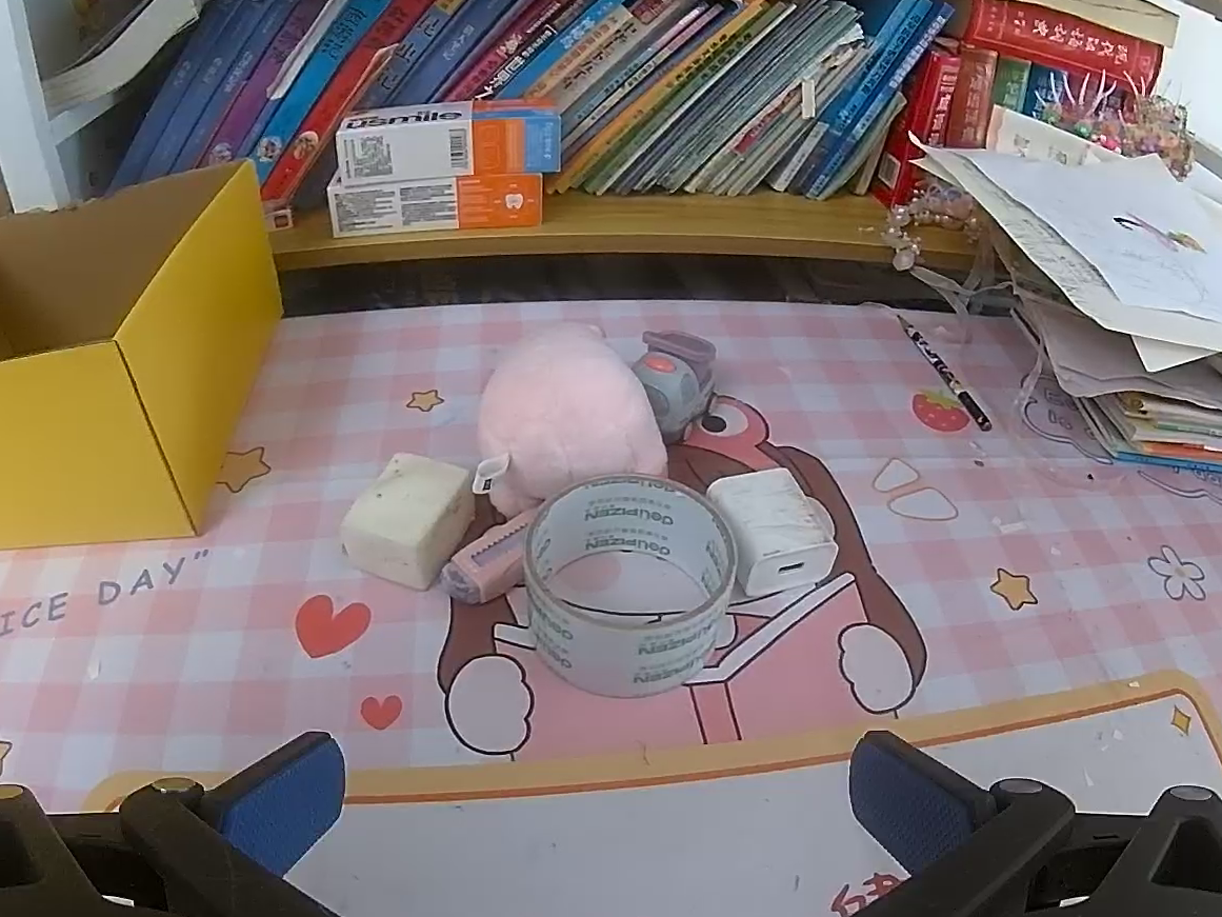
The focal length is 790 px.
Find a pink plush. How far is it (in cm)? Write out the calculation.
Pixel: (567, 425)
Opposite edges: (477, 435), (645, 390)
Apparent size = √((645 − 477)² + (435 − 390)²) = 174 px
Physical size ≈ 7.5 cm
Depth = focal length × physical size / apparent size = 790 × 7.5 / 174 = 34.1 cm
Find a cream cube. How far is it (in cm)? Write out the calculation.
Pixel: (406, 533)
Opposite edges: (370, 574), (451, 463)
Apparent size = √((451 − 370)² + (574 − 463)²) = 137 px
Physical size ≈ 6.0 cm
Depth = focal length × physical size / apparent size = 790 × 6.0 / 137 = 34.6 cm
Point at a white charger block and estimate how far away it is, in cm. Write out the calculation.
Pixel: (773, 531)
Opposite edges: (756, 471), (797, 589)
Apparent size = √((797 − 756)² + (589 − 471)²) = 125 px
Physical size ≈ 5.7 cm
Depth = focal length × physical size / apparent size = 790 × 5.7 / 125 = 36.0 cm
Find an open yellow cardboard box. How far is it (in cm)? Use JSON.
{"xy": [52, 420], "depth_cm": 29.0}
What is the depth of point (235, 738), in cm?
28.4
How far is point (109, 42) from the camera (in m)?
0.36
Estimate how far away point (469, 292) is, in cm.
56.3
